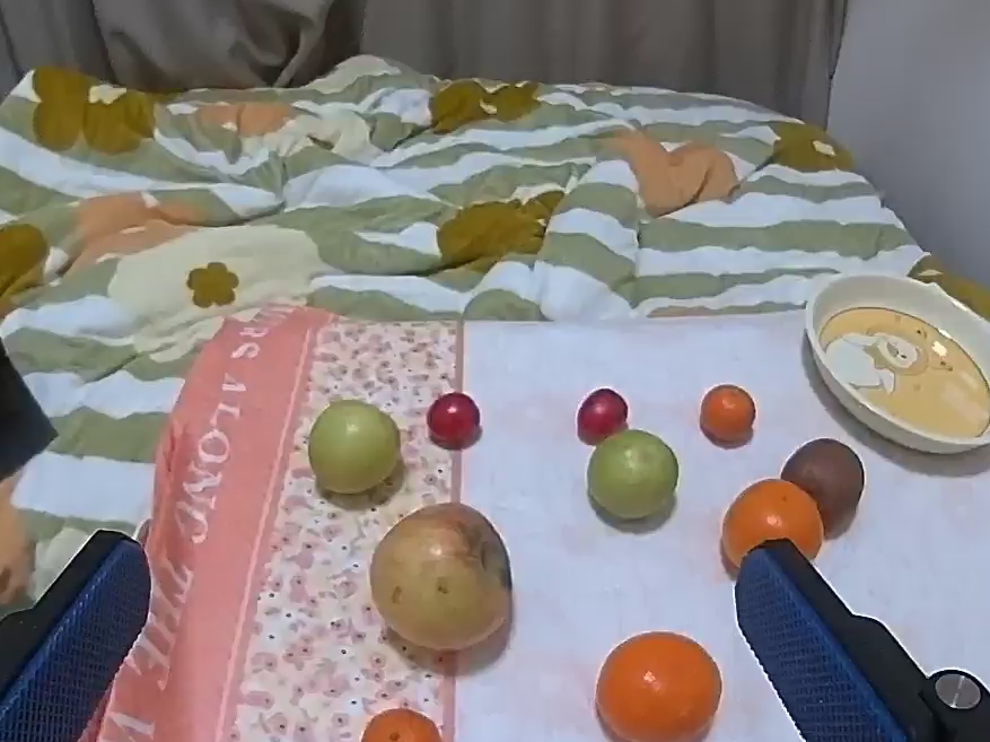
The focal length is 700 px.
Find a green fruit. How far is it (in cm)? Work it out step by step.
Pixel: (630, 468)
Opposite edges: (632, 429), (632, 520)
Size in the image = 520 - 429 = 91 px
Real size ≈ 5.1 cm
Depth = focal length × real size / size in the image = 700 × 5.1 / 91 = 39.2 cm
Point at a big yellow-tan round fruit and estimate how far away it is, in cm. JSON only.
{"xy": [441, 585], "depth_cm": 29.5}
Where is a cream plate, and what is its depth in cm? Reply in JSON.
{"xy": [905, 356], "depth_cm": 47.9}
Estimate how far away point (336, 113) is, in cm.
122.5
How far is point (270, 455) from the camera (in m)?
0.435
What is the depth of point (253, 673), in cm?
31.9
